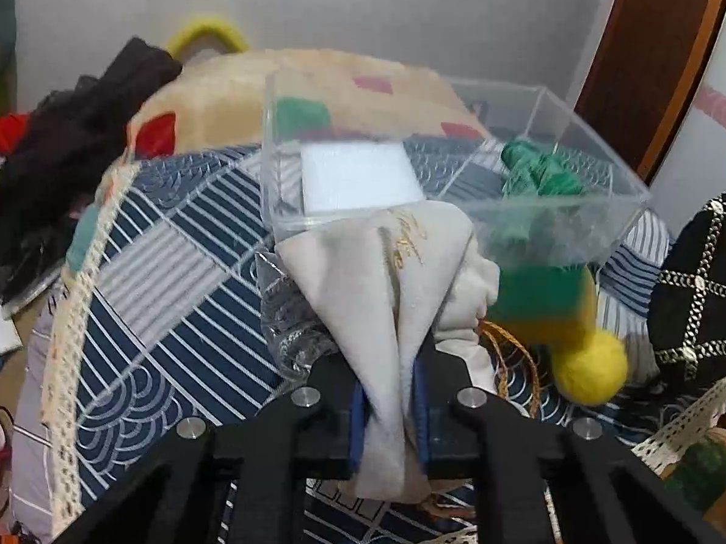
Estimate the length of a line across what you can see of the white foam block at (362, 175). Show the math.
Actual size ≈ 7.9 cm
Endpoints: (301, 179), (413, 172)
Size in pixels = √((413 − 301)² + (179 − 172)²) = 112 px
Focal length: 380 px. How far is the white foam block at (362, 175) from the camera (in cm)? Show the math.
Depth = focal length × actual size / size in pixels = 380 × 7.9 / 112 = 26.8 cm
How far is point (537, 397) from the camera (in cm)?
18.2
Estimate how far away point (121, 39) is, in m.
1.056
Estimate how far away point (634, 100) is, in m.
1.737
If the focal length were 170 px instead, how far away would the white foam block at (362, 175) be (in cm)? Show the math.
Depth = focal length × actual size / size in pixels = 170 × 7.9 / 112 = 12.0 cm
